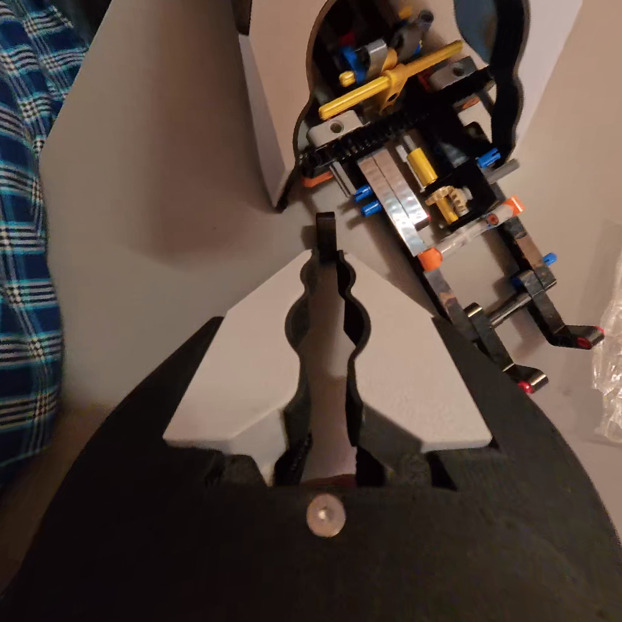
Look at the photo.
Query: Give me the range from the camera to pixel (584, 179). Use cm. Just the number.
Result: 16.1
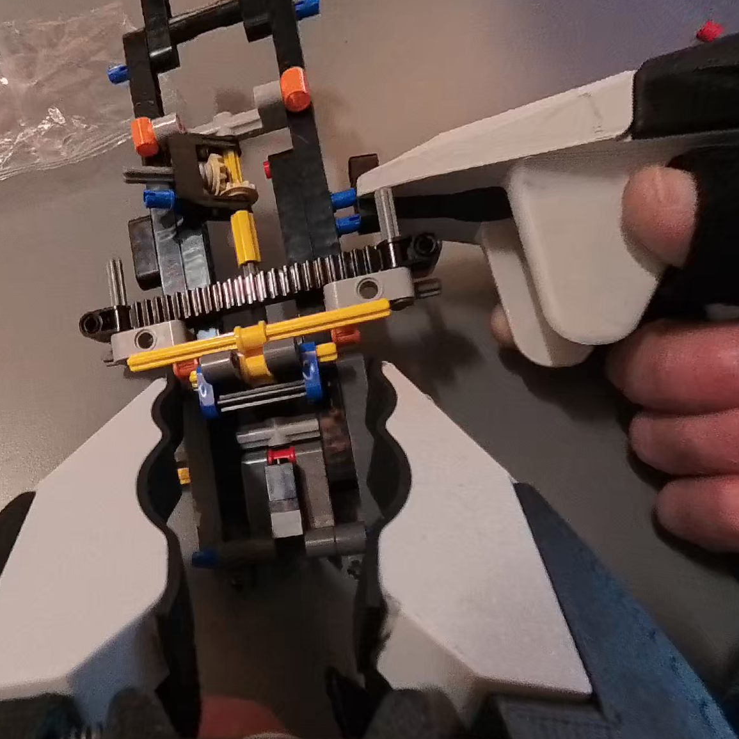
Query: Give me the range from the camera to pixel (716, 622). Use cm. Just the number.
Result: 17.1
